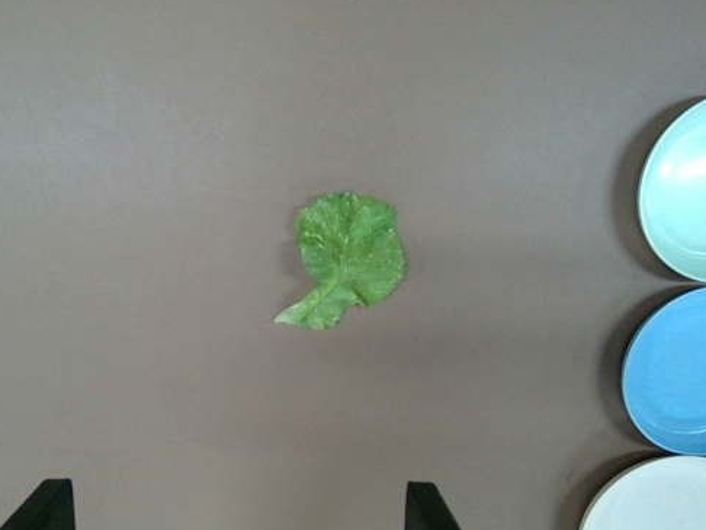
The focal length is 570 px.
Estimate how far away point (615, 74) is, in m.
0.58
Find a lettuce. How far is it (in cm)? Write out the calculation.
Position in the image: (346, 259)
Edges: (333, 327), (360, 196)
Span in pixels = sqrt((360 - 333)**2 + (327 - 196)**2) = 134 px
True span ~ 14.5 cm
Depth = focal length * true span / span in pixels = 570 * 14.5 / 134 = 61.7 cm
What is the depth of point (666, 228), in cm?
60.1
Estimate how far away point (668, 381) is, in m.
0.64
